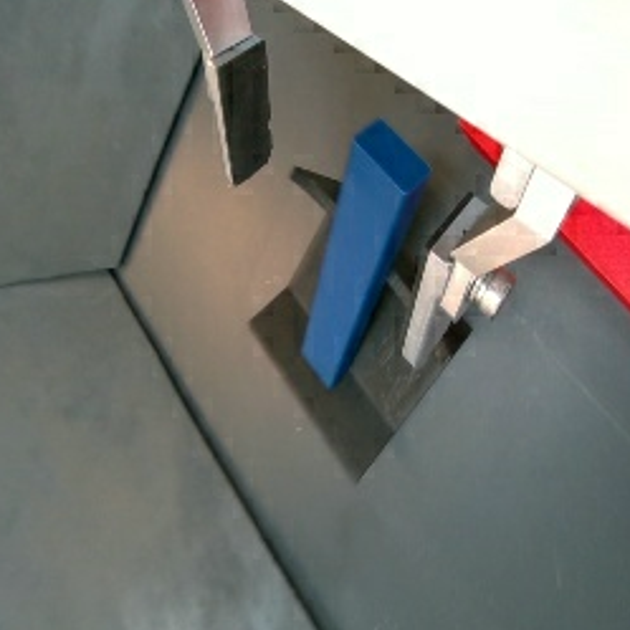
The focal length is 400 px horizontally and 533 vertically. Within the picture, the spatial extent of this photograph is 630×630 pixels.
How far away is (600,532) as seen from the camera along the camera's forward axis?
0.24 metres

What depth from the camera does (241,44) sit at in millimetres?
140

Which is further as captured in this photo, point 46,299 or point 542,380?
point 46,299

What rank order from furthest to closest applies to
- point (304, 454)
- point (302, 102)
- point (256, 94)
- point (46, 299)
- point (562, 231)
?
1. point (46, 299)
2. point (304, 454)
3. point (302, 102)
4. point (562, 231)
5. point (256, 94)

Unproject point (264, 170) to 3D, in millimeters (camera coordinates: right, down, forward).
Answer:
(-42, -91, 330)

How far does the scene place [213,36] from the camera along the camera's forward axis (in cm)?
13.5

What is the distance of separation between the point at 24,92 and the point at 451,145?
363 millimetres

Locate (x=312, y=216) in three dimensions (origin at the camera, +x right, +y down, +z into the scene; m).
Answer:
(-0.002, -0.058, 0.312)

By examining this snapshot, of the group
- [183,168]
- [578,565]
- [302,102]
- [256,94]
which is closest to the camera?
[256,94]

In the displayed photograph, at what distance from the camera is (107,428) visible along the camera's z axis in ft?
1.23

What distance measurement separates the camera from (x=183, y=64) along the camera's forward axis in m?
0.35

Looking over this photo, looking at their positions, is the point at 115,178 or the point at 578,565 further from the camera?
the point at 115,178

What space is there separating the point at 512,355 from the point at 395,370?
0.07 meters

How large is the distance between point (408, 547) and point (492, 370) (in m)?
0.12

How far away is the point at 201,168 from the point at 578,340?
312mm

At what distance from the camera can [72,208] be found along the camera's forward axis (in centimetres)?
39.1

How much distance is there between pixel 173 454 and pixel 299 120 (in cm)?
25.5

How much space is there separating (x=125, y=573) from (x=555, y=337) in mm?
361

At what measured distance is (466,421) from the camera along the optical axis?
26.9 cm

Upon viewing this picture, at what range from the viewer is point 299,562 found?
34.7 cm

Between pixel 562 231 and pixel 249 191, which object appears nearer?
pixel 562 231

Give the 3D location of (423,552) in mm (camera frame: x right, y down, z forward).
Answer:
(80, 132, 291)

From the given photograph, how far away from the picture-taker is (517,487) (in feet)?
0.84
